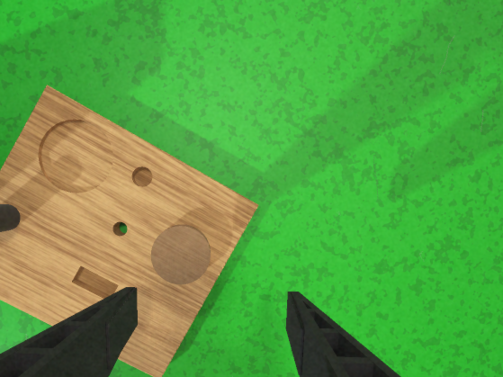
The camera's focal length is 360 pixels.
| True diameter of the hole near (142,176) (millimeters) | 11 millimeters |
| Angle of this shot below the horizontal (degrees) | 83° |
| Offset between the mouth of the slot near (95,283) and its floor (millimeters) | 8 millimeters |
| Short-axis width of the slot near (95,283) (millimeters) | 10 millimeters |
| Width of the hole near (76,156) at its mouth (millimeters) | 39 millimeters |
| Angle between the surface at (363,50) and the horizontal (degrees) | 0° |
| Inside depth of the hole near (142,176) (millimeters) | 7 millimeters |
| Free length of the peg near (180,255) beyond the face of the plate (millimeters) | 10 millimeters |
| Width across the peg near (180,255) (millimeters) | 31 millimeters |
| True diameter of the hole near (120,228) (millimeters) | 8 millimeters |
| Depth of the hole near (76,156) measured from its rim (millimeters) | 4 millimeters |
